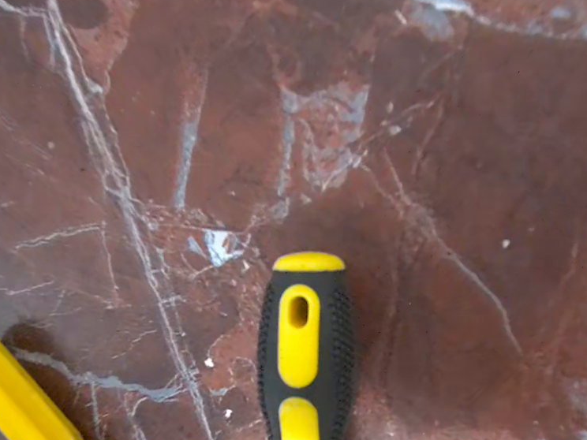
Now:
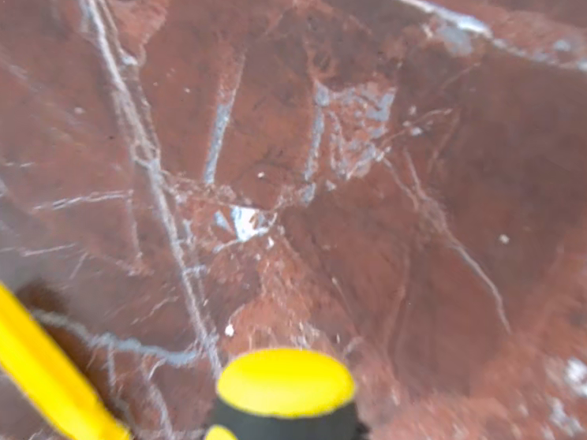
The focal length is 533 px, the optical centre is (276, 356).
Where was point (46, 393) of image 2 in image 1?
[25, 436]
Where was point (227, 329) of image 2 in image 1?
[207, 361]
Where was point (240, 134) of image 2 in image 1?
[208, 153]
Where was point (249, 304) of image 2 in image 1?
[228, 334]
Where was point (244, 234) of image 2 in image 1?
[218, 259]
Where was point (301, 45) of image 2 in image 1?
[265, 51]
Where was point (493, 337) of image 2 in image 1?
[500, 357]
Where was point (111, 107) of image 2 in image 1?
[81, 138]
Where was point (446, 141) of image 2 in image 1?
[430, 137]
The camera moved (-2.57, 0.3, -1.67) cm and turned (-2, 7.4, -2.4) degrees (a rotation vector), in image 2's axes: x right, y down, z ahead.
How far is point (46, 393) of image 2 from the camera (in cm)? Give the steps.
Same point in image 1: (25, 436)
Lens distortion: small
With the camera's turn undone = (25, 436) rotated by (2, -7.4, 2.4) degrees = (-67, 409)
Parallax in x = -67 - 46 = -113 px
Pixels from centre = -67 - 276 = -343 px
Depth = (focal length * move right - pixels from centre * move ahead) / parallax = (533 * (-2.57) - (-343) * (-1.67)) / (-113) = (-1369.81 - 572.81) / (-113) = -1942.62 / (-113) = 17.2 cm
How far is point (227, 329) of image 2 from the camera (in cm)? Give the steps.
Same point in image 1: (207, 361)
Lens distortion: small
With the camera's turn undone = (207, 361) rotated by (2, -7.4, 2.4) degrees = (136, 338)
Parallax in x = 136 - 227 = -91 px
Pixels from centre = 136 - 276 = -140 px
Depth = (focal length * move right - pixels from centre * move ahead) / parallax = (533 * (-2.57) - (-140) * (-1.67)) / (-91) = (-1369.81 - 233.8) / (-91) = -1603.61 / (-91) = 17.6 cm
